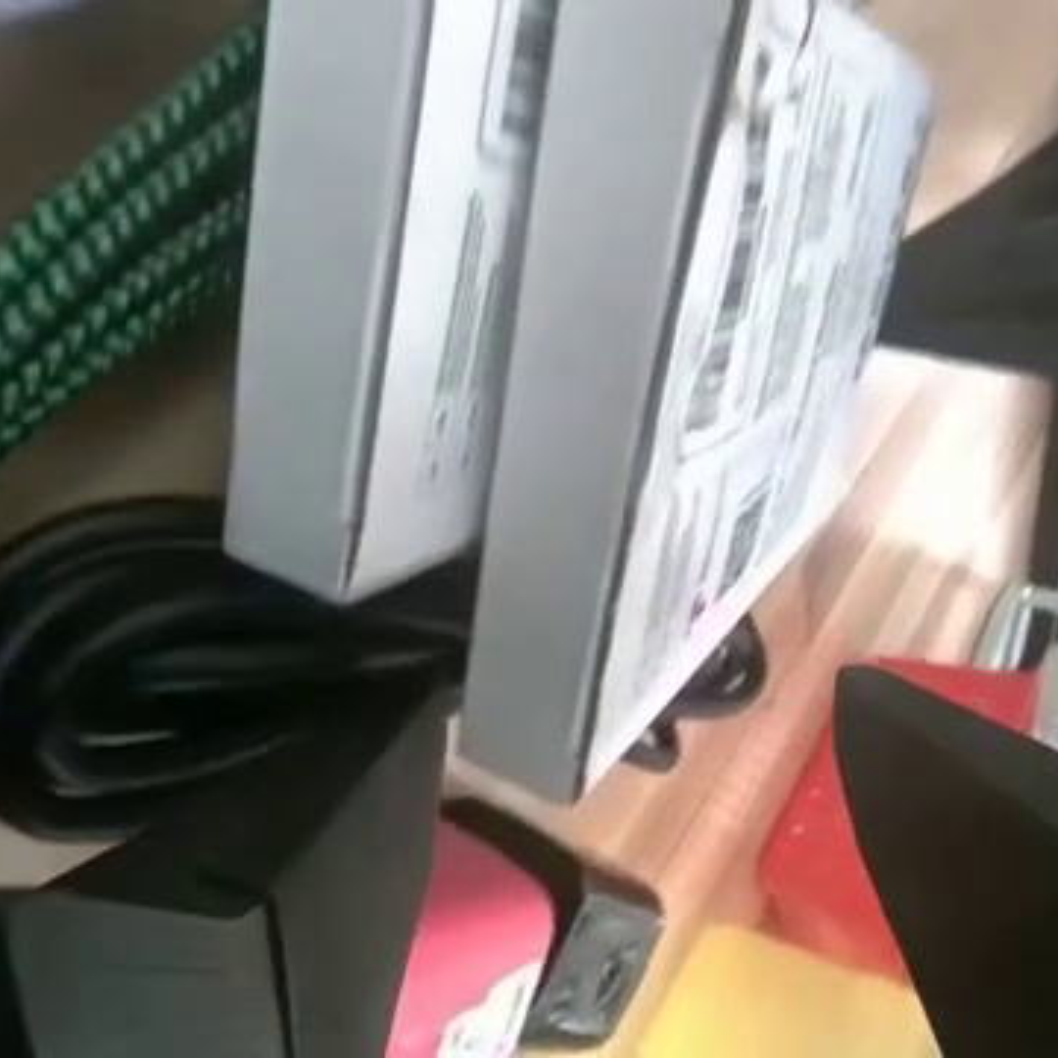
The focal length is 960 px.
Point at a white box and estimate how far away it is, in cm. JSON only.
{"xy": [404, 77], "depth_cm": 6.6}
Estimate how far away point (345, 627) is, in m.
0.107
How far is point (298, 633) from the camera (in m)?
0.101
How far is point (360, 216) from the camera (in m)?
0.069
